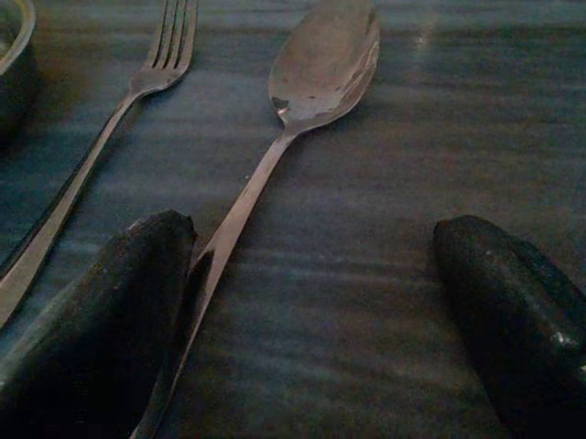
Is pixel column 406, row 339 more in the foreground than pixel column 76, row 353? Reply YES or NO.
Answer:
NO
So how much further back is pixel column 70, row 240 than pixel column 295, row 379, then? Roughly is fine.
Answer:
3 cm
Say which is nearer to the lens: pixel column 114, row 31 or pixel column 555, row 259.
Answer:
pixel column 555, row 259
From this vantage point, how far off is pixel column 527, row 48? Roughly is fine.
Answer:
14 cm
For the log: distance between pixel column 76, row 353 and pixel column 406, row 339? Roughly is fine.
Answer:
7 cm
